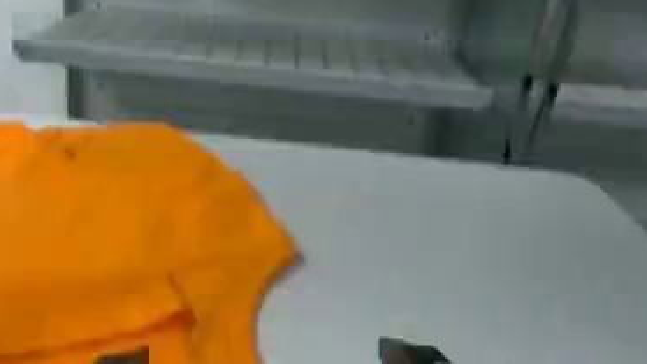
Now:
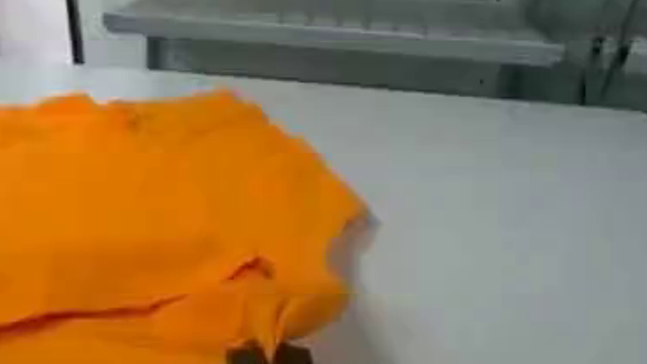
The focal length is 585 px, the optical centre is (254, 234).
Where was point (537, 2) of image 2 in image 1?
[466, 43]
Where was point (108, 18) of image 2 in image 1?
[20, 45]
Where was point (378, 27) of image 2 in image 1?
[309, 64]
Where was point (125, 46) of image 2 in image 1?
[41, 74]
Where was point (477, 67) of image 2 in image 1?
[408, 105]
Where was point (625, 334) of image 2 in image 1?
out of view
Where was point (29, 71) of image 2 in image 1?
out of view
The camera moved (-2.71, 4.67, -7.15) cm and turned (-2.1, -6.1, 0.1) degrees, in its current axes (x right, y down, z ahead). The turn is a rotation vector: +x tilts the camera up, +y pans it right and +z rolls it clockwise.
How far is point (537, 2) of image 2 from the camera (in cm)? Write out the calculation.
Same point in image 1: (466, 43)
Lens distortion: small
Corrected for the turn = (466, 43) rotated by (2.1, 6.1, -0.1) degrees = (543, 9)
Shift in y = 9 - 2 = 7 px, too small to triangulate
Estimated depth ≈ 129.7 cm
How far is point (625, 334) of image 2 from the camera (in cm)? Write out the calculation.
Same point in image 1: out of view, so can't triangulate
Estimated depth ≈ 28.8 cm
